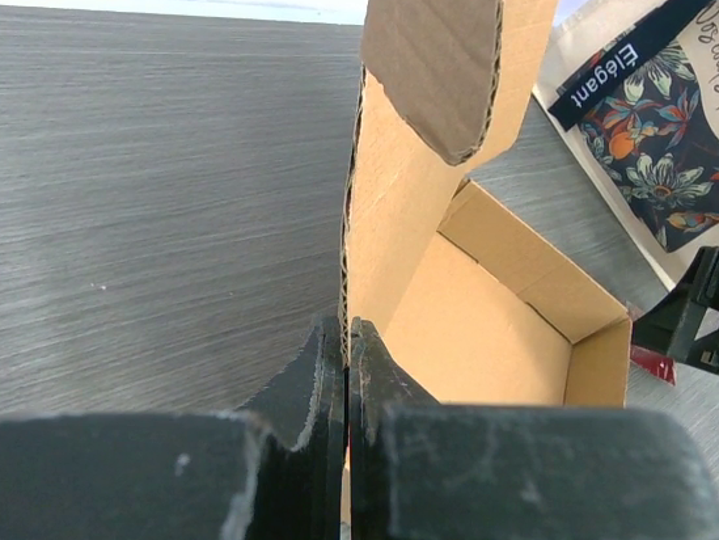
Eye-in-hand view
Kindly provide the distance between the surface at 17,206 and the tray at 499,329. In millimetres, please. Return JSON.
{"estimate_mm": 363}
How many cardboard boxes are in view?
One
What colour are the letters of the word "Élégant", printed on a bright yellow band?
White, but the band is dark, not yellow
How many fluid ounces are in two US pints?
Two US pints contain 32 US fluid ounces.
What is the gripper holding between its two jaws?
The cardboard box's flap
What is the true 3D distance from the surface at 688,4 to the surface at 248,92, in millimetres? Return JSON.
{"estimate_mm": 408}
depth of the surface at 184,311
In millimetres, please. Return JSON.
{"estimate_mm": 328}
Find the difference in distance from the camera, the tray at 499,329 versus the surface at 29,389. In millimetres, please. Return JSON.
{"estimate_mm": 165}
